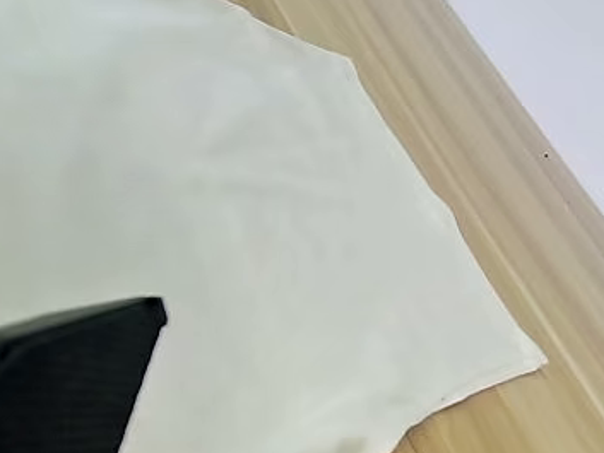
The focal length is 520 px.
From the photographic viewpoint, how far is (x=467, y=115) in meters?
0.52

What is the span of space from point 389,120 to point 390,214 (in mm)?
106

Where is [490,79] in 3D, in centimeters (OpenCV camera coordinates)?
(22.7, -17.7, 62.1)

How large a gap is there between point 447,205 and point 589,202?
299 millimetres

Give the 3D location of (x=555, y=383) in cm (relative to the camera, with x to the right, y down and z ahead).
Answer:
(17.0, 10.5, 32.4)

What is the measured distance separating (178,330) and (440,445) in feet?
0.44

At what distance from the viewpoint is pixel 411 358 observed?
10.31 inches

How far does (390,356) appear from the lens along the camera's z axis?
255 millimetres

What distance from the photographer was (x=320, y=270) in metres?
0.27

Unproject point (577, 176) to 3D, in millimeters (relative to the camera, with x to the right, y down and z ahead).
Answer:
(334, -61, 603)

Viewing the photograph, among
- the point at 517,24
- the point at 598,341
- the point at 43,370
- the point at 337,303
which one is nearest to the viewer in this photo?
the point at 43,370

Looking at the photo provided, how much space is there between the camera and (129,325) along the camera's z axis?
0.09m

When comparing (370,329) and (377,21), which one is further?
(377,21)

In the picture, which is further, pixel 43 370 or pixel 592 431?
pixel 592 431

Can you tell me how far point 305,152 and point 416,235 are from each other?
0.298ft

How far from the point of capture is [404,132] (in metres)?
0.42

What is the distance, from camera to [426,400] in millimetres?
247

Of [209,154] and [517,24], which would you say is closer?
[209,154]

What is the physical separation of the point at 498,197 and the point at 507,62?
0.972ft

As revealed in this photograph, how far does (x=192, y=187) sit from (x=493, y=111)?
0.42 meters

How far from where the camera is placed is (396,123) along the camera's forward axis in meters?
0.42

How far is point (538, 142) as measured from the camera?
0.60m

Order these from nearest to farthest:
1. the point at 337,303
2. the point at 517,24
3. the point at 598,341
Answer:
the point at 337,303, the point at 598,341, the point at 517,24
